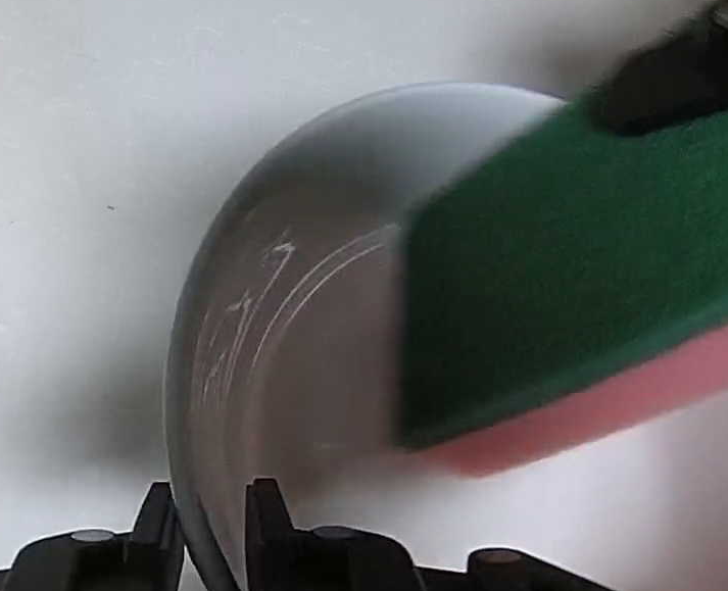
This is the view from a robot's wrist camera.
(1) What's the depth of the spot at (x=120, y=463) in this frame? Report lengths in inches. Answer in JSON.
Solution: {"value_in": 7.6}
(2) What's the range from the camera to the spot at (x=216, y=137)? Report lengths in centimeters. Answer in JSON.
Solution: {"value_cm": 24.3}
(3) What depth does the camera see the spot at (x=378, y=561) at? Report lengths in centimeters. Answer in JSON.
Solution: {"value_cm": 9.4}
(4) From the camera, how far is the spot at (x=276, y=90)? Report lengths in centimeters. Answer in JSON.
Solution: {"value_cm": 25.7}
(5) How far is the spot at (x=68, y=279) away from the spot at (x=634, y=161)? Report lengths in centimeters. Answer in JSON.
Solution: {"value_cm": 15.7}
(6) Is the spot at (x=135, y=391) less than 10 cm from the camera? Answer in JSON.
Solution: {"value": false}
